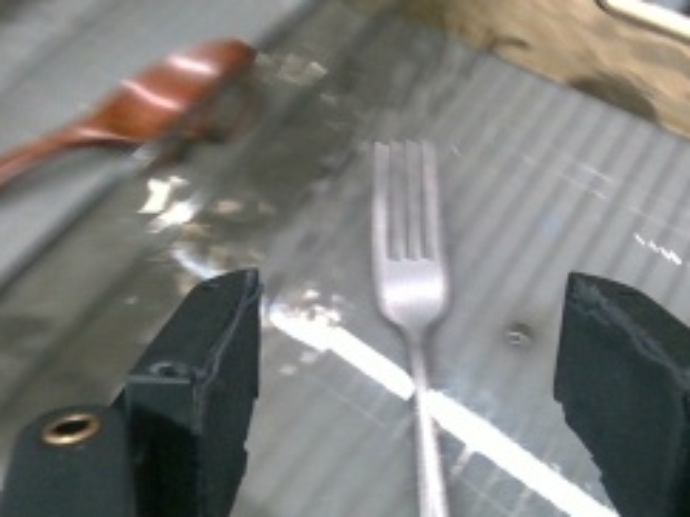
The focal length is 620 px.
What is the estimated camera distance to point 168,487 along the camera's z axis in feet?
0.230

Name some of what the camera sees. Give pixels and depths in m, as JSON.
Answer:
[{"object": "fork", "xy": [413, 342], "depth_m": 0.205}]

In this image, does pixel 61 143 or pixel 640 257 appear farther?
pixel 61 143

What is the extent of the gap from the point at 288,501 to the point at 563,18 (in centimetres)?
21.1

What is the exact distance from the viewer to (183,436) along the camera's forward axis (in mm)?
69

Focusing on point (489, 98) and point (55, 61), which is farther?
point (55, 61)

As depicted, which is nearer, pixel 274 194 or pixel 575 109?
pixel 274 194

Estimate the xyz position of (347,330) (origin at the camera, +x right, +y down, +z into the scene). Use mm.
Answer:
(1, 24, 208)

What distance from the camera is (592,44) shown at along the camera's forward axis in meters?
0.249

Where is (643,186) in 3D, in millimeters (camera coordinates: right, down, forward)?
(112, -27, 232)

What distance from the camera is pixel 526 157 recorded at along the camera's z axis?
242 millimetres

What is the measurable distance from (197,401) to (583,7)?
23.5 cm

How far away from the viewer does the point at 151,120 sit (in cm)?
24.0

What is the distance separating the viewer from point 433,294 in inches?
8.24

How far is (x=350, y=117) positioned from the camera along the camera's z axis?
224mm

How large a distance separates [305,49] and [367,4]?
29mm

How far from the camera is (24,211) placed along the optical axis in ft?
0.784

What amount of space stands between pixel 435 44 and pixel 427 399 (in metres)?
0.142
